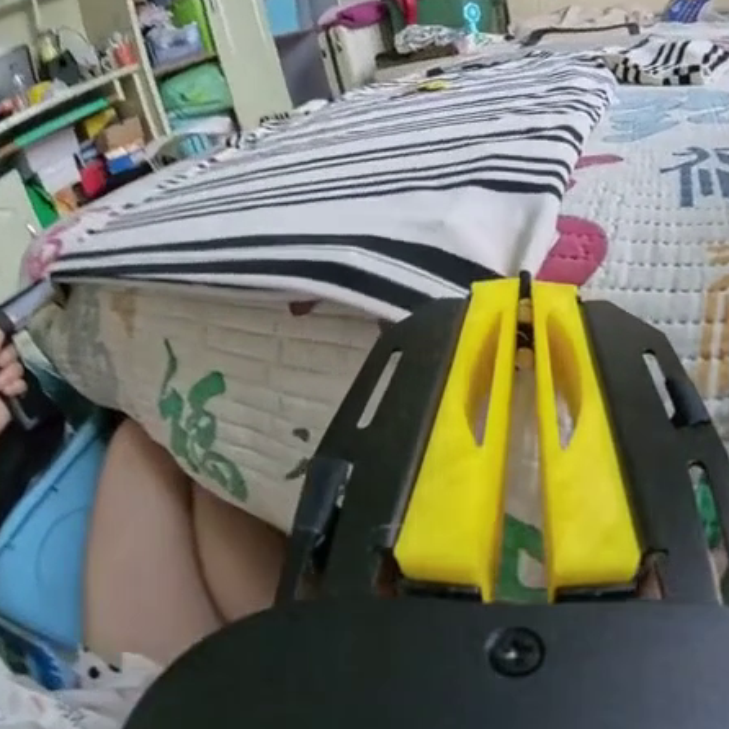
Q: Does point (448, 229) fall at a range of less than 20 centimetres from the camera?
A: no
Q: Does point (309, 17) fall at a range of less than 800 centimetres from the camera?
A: yes
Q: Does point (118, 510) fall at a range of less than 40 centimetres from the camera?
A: no
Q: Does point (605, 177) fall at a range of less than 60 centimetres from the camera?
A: yes
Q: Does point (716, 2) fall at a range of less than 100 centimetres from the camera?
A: no
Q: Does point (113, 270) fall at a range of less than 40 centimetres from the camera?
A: no
